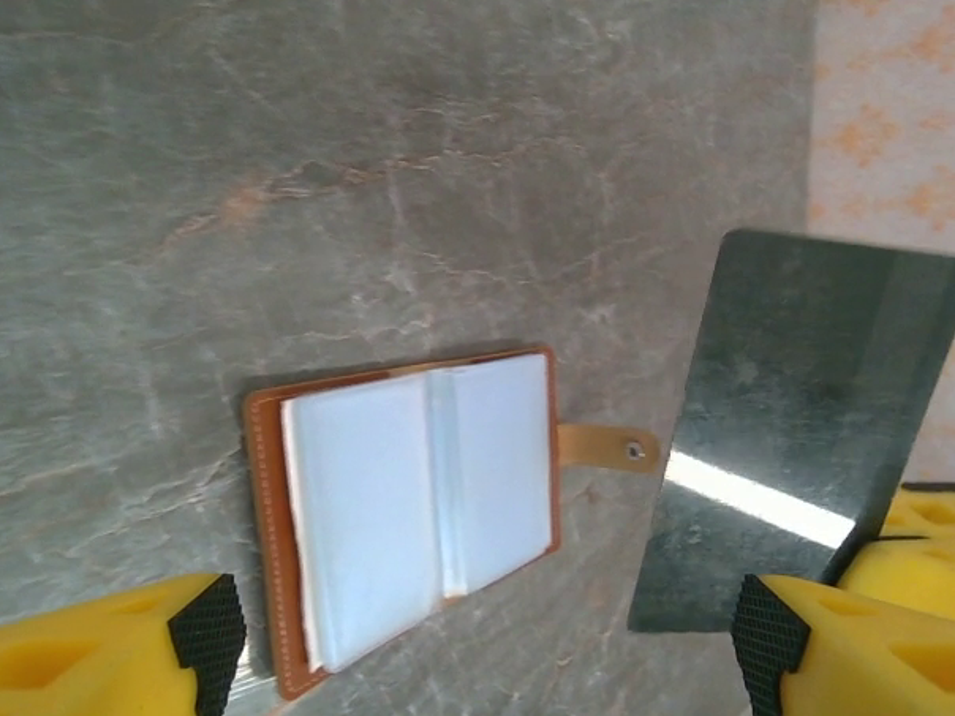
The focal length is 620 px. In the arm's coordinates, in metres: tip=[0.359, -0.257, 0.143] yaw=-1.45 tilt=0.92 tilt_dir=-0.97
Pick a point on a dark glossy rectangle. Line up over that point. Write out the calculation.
Dark glossy rectangle: at (805, 435)
Where the gripper would land: (152, 475)
Offset right in the picture ≈ 0.063 m
Offset up in the picture ≈ 0.020 m
Picture right, in the arm's axes = (cos(yaw), sin(yaw)) = (cos(-1.45), sin(-1.45)) = (0.121, -0.993)
Picture up, in the arm's axes = (-sin(yaw), cos(yaw)) = (0.993, 0.121)
Move = offset right · picture right + offset up · picture up = 0.063 · (0.121, -0.993) + 0.020 · (0.993, 0.121) = (0.027, -0.060) m
Target = tip + move = (0.359, -0.257) + (0.027, -0.060) = (0.386, -0.317) m
Distance to move = √(0.027² + (-0.060)²) = 0.066 m
Already lined up (within 0.02 m)? 0.066 ≥ 0.02, so no
